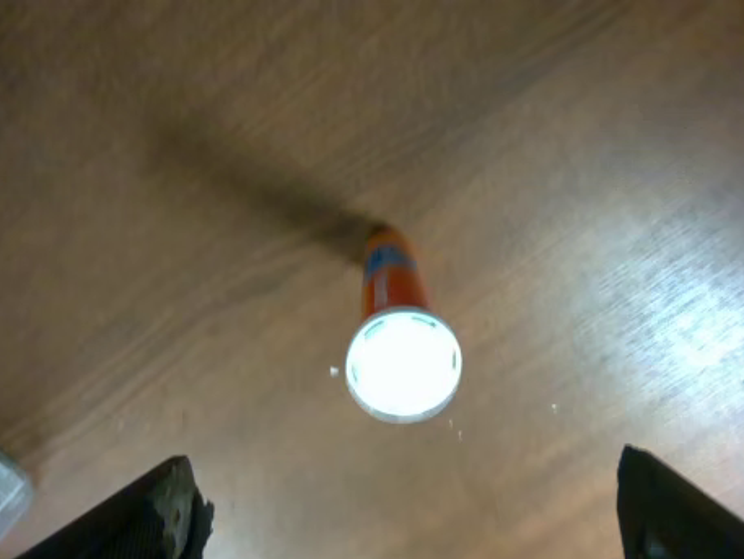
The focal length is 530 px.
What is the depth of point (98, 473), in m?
0.323
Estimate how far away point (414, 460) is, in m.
0.326
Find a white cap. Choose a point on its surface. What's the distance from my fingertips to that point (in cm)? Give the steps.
Where the fingertips would meet: pixel (384, 485), depth: about 9.5 cm
White cap: pixel (402, 367), depth: about 15.6 cm
Forward = object depth - fingertip depth = 15.6 - 9.5 = 6.1 cm
Right of the fingertips: about 0.5 cm
Down from the fingertips: about -1.3 cm
Total distance = sqrt(forward^2 + right^2 + down^2) = sqrt(6.1^2 + 0.5^2 + (-1.3)^2) = 6.3 cm
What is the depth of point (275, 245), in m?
0.280
